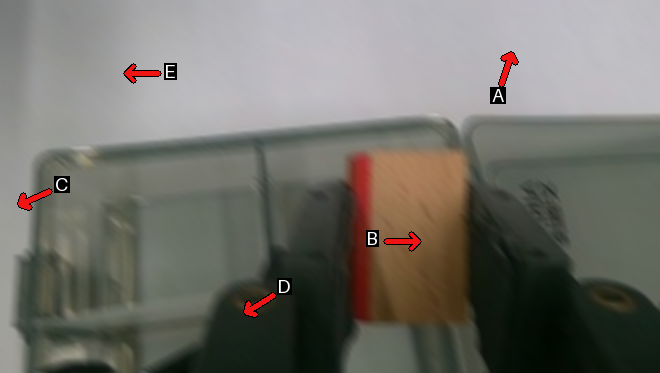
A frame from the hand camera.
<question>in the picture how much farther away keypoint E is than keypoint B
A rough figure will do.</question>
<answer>The gap is 0.12 metres.</answer>
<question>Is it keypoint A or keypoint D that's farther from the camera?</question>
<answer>Keypoint A is the more distant one.</answer>
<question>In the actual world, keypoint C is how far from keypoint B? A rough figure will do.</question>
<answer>The distance is about 0.16 metres.</answer>
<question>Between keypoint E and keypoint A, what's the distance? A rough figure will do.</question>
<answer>That's roughly 0.17 metres.</answer>
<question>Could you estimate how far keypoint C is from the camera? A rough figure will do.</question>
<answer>Roughly 0.18 metres.</answer>
